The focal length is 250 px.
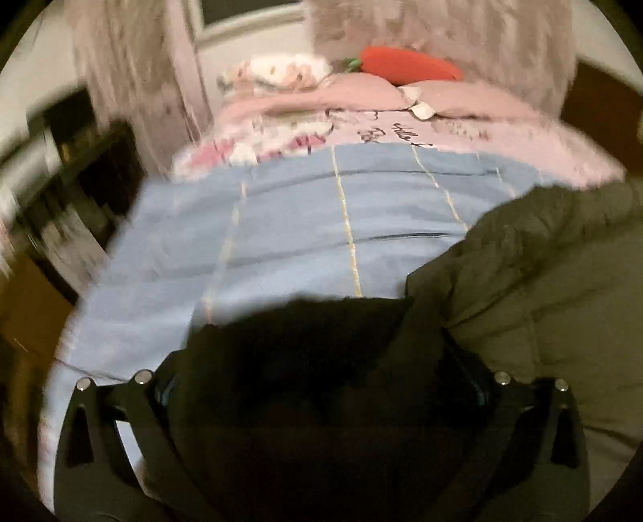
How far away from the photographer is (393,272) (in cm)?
23.3

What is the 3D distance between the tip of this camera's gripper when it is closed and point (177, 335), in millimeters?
171

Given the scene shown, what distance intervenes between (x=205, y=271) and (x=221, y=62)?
1.171m

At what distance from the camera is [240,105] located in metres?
0.710

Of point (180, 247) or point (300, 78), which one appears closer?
point (180, 247)

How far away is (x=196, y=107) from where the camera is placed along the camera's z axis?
0.959 metres

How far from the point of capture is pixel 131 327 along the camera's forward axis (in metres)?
0.218

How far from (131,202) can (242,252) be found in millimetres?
1373

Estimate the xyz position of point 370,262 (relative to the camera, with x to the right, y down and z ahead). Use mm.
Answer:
(49, 9, 246)

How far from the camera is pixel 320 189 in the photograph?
13.73 inches

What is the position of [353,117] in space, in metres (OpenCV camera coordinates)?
(0.094, -0.397, 0.637)

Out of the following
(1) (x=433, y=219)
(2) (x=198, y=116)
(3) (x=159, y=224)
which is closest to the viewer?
(1) (x=433, y=219)

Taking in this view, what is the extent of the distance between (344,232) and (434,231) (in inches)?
4.23

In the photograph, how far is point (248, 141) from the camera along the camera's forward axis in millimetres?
564

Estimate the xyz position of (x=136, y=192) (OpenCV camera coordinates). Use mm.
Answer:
(-1122, -375, 1149)

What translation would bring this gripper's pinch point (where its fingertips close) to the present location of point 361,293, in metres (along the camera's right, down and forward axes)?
(0.037, 0.001, 0.090)

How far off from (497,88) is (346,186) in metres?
1.157

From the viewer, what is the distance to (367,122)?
597mm

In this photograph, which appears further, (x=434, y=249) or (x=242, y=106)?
(x=242, y=106)

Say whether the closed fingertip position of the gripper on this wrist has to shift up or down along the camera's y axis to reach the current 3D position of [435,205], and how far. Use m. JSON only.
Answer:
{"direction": "up", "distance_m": 0.101}

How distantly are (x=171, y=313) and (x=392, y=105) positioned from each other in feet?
2.675

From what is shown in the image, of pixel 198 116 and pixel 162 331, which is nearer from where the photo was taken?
pixel 162 331

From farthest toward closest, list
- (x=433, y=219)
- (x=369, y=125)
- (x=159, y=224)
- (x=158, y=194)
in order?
1. (x=369, y=125)
2. (x=158, y=194)
3. (x=159, y=224)
4. (x=433, y=219)

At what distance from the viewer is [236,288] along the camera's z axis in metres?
0.244

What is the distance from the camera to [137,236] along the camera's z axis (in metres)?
0.350

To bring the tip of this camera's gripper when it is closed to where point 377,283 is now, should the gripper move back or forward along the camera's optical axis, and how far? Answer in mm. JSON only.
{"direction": "forward", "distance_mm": 96}

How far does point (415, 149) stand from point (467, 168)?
106mm
